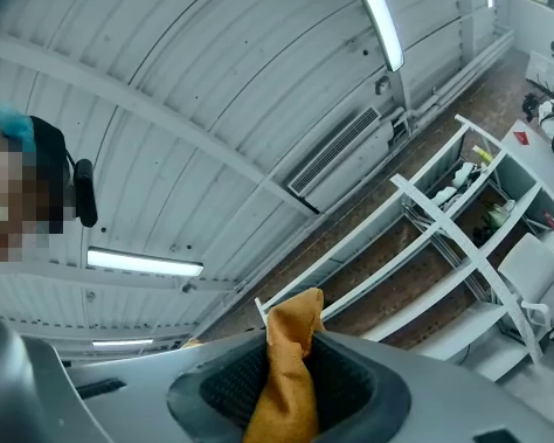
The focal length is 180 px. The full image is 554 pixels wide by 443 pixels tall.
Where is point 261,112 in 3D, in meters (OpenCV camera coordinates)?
(-0.157, -1.003, 1.542)

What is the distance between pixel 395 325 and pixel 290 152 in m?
1.852

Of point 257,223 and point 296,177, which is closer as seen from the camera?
point 296,177

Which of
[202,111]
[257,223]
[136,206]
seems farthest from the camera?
[257,223]

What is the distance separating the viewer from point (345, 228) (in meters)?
2.303

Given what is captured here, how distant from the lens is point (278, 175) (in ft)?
7.072

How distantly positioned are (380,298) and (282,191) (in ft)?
5.647

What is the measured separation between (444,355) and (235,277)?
3312mm

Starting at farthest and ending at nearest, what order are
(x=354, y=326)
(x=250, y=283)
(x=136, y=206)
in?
(x=250, y=283), (x=354, y=326), (x=136, y=206)

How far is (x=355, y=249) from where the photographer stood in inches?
77.60

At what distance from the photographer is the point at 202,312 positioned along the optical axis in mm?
3798

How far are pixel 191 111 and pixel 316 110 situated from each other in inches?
46.96

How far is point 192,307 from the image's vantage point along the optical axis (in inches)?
135.80

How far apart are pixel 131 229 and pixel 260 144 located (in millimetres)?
1667

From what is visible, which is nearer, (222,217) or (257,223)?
(222,217)

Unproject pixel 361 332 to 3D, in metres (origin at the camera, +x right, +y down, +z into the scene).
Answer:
(1.012, 1.320, 1.711)

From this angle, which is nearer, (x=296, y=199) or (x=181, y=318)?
(x=296, y=199)

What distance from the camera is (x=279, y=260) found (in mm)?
2821

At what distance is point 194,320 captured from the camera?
3.948m

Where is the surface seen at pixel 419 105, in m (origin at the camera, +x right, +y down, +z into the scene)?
(1.851, -1.664, 1.794)

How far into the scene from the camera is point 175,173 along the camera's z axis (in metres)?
1.586

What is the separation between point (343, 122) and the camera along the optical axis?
1.919 m

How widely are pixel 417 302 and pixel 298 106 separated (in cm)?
222.0
